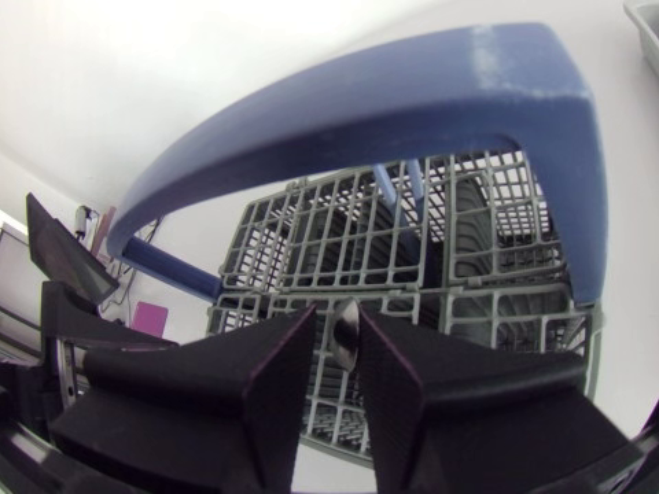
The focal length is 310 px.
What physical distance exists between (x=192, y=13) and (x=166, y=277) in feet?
2.171

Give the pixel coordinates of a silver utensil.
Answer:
[346, 334]

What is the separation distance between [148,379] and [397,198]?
0.419 ft

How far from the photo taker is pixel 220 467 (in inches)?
1.24

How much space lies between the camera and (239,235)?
0.228 meters

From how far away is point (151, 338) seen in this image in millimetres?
152

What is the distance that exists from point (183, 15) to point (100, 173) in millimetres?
1235

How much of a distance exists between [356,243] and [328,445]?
0.096 m

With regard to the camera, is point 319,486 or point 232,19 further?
point 232,19

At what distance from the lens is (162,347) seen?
0.500 ft

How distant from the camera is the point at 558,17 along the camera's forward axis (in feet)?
0.784

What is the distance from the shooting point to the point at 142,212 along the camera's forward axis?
0.071 m

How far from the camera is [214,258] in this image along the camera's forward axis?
503mm

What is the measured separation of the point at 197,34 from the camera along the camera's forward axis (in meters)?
0.567

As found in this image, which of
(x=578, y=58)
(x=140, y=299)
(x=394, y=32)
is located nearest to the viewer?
(x=578, y=58)

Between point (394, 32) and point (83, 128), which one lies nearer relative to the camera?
point (394, 32)

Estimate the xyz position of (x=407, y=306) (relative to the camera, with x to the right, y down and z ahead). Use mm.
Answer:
(31, 24, 121)

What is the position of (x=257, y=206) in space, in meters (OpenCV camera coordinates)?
(-0.053, -0.030, 0.226)
